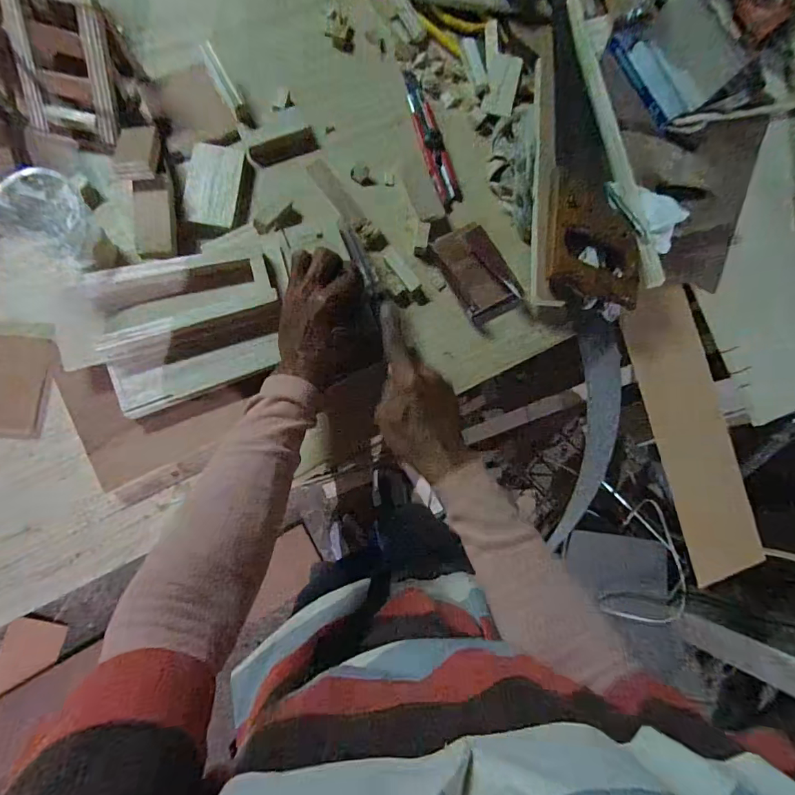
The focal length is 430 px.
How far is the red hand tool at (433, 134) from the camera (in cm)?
52.4
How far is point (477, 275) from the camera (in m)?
0.489
